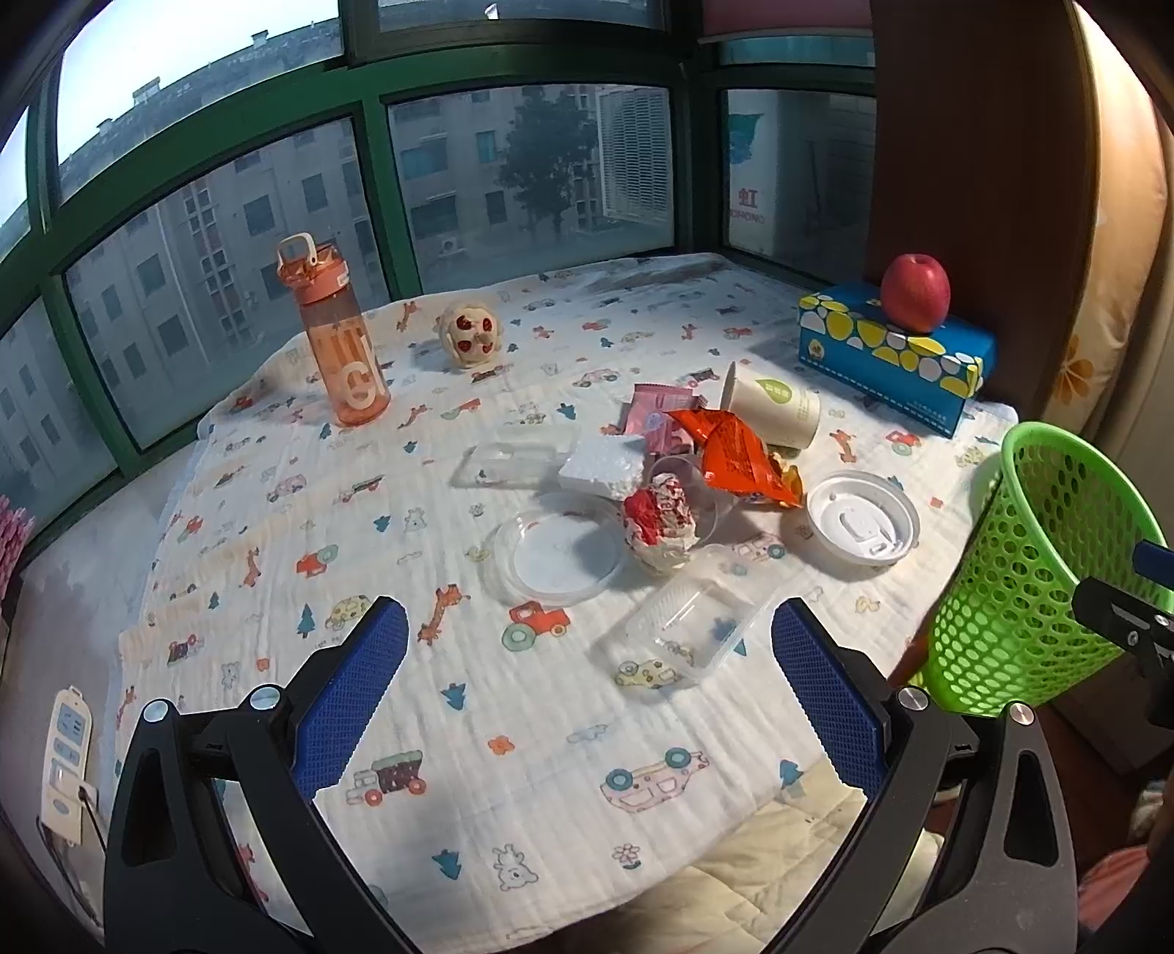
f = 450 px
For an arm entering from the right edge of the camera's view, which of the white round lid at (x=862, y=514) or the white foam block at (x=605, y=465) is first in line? the white round lid
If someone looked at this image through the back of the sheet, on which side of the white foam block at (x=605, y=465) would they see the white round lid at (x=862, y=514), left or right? left
